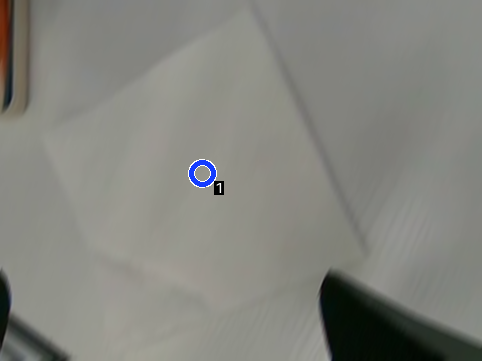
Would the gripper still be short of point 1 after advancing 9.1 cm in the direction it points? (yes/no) Yes.
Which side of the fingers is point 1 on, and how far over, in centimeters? 2.6 cm right.
